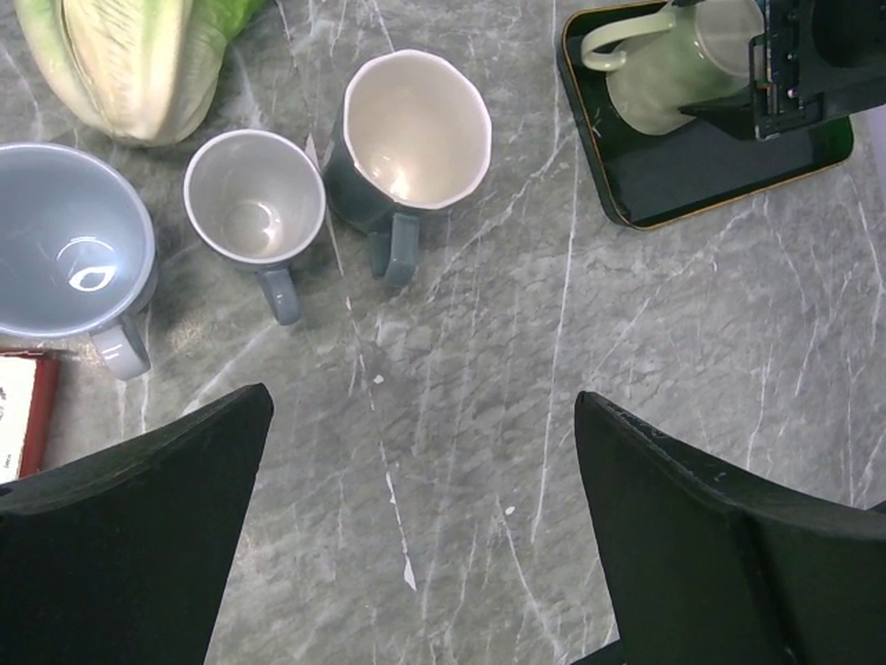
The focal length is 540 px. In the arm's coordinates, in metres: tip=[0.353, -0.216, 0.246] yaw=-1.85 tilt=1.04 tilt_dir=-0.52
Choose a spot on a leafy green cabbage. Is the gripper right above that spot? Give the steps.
Leafy green cabbage: pixel (130, 56)
Spot straight below the gripper: (305, 395)
Offset right in the image ≈ -0.105 m
Offset up in the image ≈ 0.170 m
Image right, in the arm's axes = (cos(yaw), sin(yaw)) = (cos(-1.85), sin(-1.85)) = (-0.276, -0.961)
Image up, in the arm's axes = (-sin(yaw), cos(yaw)) = (0.961, -0.276)
Move = offset right · image right + offset up · image up = -0.105 · (-0.276, -0.961) + 0.170 · (0.961, -0.276) = (0.192, 0.054) m
Target = tip + move = (0.353, -0.216) + (0.192, 0.054) = (0.545, -0.162) m
Distance to move = √(0.192² + 0.054²) = 0.199 m
Lined up (within 0.02 m)? 0.199 ≥ 0.02, so no
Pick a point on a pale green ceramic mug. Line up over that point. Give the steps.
Pale green ceramic mug: pixel (666, 76)
Spot straight below the gripper: (305, 395)
Offset right in the image ≈ 0.247 m
Offset up in the image ≈ 0.245 m
Image right, in the arm's axes = (cos(yaw), sin(yaw)) = (cos(-1.85), sin(-1.85)) = (-0.276, -0.961)
Image up, in the arm's axes = (-sin(yaw), cos(yaw)) = (0.961, -0.276)
Move = offset right · image right + offset up · image up = 0.247 · (-0.276, -0.961) + 0.245 · (0.961, -0.276) = (0.167, -0.305) m
Target = tip + move = (0.353, -0.216) + (0.167, -0.305) = (0.520, -0.521) m
Distance to move = √(0.167² + (-0.305)²) = 0.348 m
Lined up to begin with (within 0.02 m)? 0.348 ≥ 0.02, so no
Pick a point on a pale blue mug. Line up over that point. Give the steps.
Pale blue mug: pixel (62, 243)
Spot straight below the gripper: (305, 395)
Offset right in the image ≈ -0.138 m
Offset up in the image ≈ 0.080 m
Image right, in the arm's axes = (cos(yaw), sin(yaw)) = (cos(-1.85), sin(-1.85)) = (-0.276, -0.961)
Image up, in the arm's axes = (-sin(yaw), cos(yaw)) = (0.961, -0.276)
Move = offset right · image right + offset up · image up = -0.138 · (-0.276, -0.961) + 0.080 · (0.961, -0.276) = (0.115, 0.111) m
Target = tip + move = (0.353, -0.216) + (0.115, 0.111) = (0.468, -0.105) m
Distance to move = √(0.115² + 0.111²) = 0.160 m
Lined up to begin with (within 0.02 m)? 0.160 ≥ 0.02, so no
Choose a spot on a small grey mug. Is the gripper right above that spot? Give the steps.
Small grey mug: pixel (252, 211)
Spot straight below the gripper: (305, 395)
Offset right in the image ≈ -0.041 m
Offset up in the image ≈ 0.118 m
Image right, in the arm's axes = (cos(yaw), sin(yaw)) = (cos(-1.85), sin(-1.85)) = (-0.276, -0.961)
Image up, in the arm's axes = (-sin(yaw), cos(yaw)) = (0.961, -0.276)
Move = offset right · image right + offset up · image up = -0.041 · (-0.276, -0.961) + 0.118 · (0.961, -0.276) = (0.125, 0.007) m
Target = tip + move = (0.353, -0.216) + (0.125, 0.007) = (0.478, -0.209) m
Distance to move = √(0.125² + 0.007²) = 0.125 m
Lined up (within 0.02 m)? 0.125 ≥ 0.02, so no
